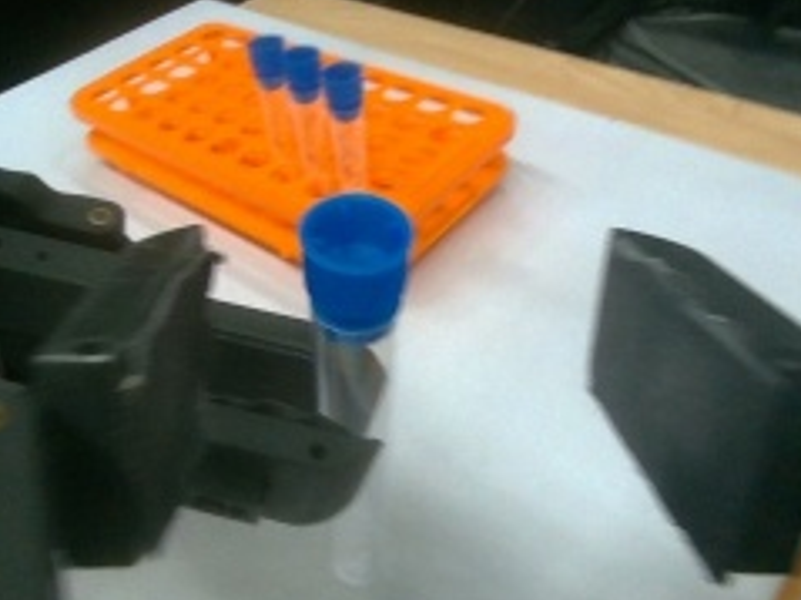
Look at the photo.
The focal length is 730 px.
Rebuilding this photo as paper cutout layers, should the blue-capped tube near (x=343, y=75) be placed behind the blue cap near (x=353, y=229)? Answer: Yes.
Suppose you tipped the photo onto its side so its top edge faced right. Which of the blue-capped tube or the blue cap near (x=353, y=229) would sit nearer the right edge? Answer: The blue-capped tube.
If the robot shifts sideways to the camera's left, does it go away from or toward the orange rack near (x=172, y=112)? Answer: Toward.
